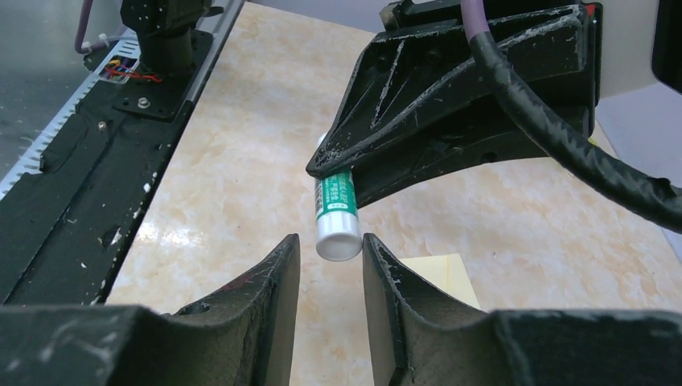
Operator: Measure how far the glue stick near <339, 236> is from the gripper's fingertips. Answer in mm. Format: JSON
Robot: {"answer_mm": 10}
